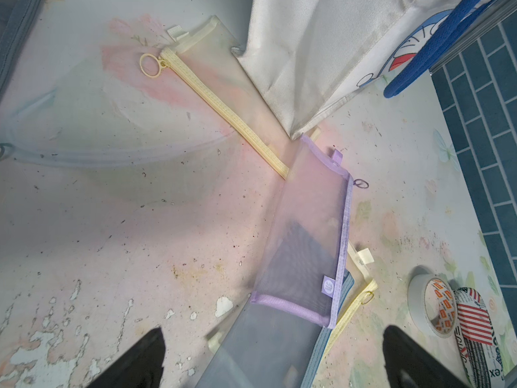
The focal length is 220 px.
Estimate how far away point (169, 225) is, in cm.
24.4
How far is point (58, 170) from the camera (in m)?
0.213
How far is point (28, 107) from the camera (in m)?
0.214
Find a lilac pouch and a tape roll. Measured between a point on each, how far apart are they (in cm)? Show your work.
Lilac pouch: pixel (306, 246), depth ≈ 31.0 cm
Tape roll: pixel (438, 325), depth ≈ 38.6 cm
Gap in the image plane ≈ 27.9 cm
Depth gap = 38.6 − 31.0 = 7.6 cm
Total distance = √(gap in the image plane² + depth gap²) = √(27.9² + 7.6²) = 28.9 cm
